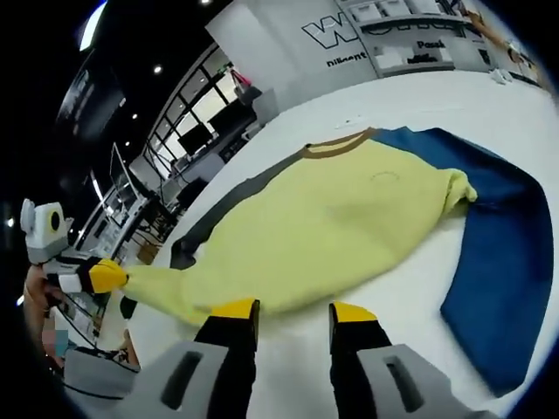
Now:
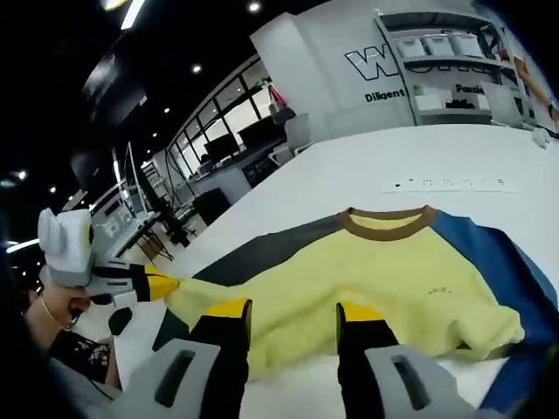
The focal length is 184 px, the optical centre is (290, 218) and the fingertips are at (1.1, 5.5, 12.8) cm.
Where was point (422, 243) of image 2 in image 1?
[366, 150]
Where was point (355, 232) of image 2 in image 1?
[311, 157]
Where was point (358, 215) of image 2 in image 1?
[314, 146]
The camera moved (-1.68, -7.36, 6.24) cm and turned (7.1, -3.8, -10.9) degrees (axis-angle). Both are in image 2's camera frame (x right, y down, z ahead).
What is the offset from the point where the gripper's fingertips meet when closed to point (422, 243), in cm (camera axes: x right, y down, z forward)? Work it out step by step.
In image 1: (366, 150)
Lens distortion: too large to triangulate
Depth by eye ≈ 17.0 cm
Right of the camera ≈ 15.1 cm
Down from the camera ≈ 2.9 cm
Offset = (right, down, depth) - fingertips = (15.1, 2.9, 17.0) - (1.1, 5.5, 12.8) = (14.0, -2.6, 4.2) cm
Between the fingers? no
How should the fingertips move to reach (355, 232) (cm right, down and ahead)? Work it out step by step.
In image 1: (311, 157)
Lens distortion: too large to triangulate
Depth by eye ≈ 23.7 cm
Right of the camera ≈ 8.9 cm
Down from the camera ≈ 1.9 cm
Offset = (right, down, depth) - fingertips = (8.9, 1.9, 23.7) - (1.1, 5.5, 12.8) = (7.8, -3.6, 10.9) cm
Between the fingers? no
